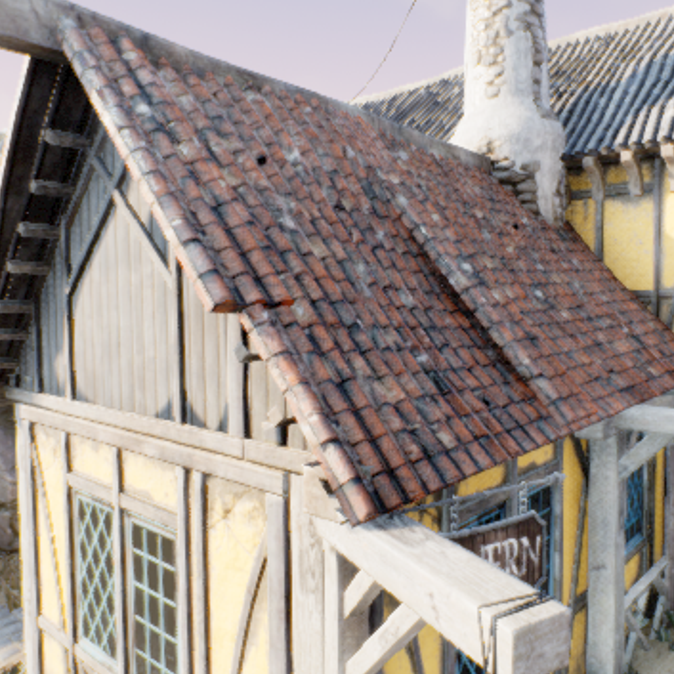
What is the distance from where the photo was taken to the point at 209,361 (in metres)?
3.89

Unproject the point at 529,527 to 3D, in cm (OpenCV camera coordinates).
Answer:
(116, 114, 356)

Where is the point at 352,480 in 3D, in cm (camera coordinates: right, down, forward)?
(8, 66, 281)

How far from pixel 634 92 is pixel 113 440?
8140 millimetres

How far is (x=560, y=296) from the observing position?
21.4 feet

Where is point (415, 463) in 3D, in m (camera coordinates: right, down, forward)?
(0.42, 0.66, 3.18)

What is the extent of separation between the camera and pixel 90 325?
4.99m

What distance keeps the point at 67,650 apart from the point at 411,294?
4232 mm

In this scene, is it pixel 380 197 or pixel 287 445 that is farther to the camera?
pixel 380 197

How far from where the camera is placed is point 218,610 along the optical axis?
12.8ft

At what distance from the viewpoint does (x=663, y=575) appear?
7619 mm

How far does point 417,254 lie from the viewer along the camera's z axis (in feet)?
16.7

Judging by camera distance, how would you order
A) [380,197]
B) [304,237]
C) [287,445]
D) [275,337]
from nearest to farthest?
[275,337], [287,445], [304,237], [380,197]

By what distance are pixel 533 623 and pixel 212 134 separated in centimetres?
360

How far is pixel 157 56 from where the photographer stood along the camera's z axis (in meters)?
4.62

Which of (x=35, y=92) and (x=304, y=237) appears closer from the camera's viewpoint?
(x=304, y=237)

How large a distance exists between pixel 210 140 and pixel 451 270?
6.77ft

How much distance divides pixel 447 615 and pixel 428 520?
66.7 inches

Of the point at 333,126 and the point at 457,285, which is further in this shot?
the point at 333,126

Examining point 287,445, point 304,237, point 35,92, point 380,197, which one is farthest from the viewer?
point 380,197

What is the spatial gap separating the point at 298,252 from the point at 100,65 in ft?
5.52

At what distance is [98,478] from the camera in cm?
497

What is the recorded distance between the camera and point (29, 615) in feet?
20.1
